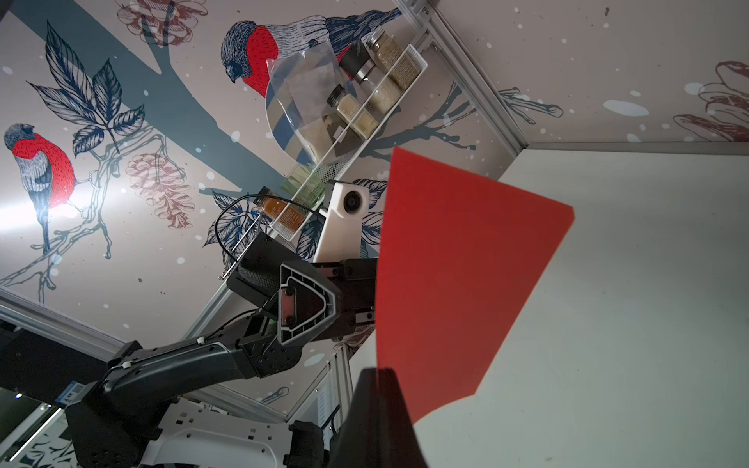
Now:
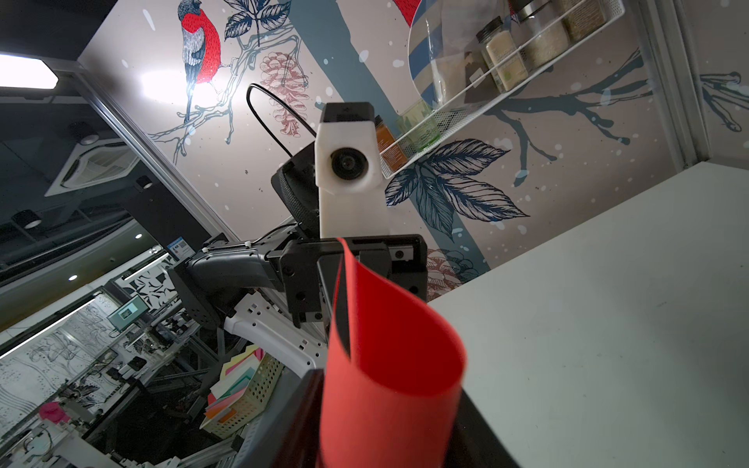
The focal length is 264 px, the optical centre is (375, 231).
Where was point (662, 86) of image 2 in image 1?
[479, 104]
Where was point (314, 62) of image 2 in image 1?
[186, 154]
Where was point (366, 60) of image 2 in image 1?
[239, 139]
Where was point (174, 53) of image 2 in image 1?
[11, 184]
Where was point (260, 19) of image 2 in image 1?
[113, 128]
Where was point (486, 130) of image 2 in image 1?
[367, 169]
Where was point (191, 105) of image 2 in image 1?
[48, 232]
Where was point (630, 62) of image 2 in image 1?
[453, 92]
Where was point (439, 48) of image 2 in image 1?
[298, 120]
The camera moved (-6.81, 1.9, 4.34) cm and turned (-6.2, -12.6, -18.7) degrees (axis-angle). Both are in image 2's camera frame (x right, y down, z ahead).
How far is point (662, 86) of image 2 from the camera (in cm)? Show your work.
Match in image 1: (479, 104)
Lens distortion: small, but non-square pixels can throw off triangulation
Depth ≈ 51.5 cm
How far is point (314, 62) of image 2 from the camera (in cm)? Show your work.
Match in image 1: (186, 154)
Lens distortion: small, but non-square pixels can throw off triangulation
Depth ≈ 58.6 cm
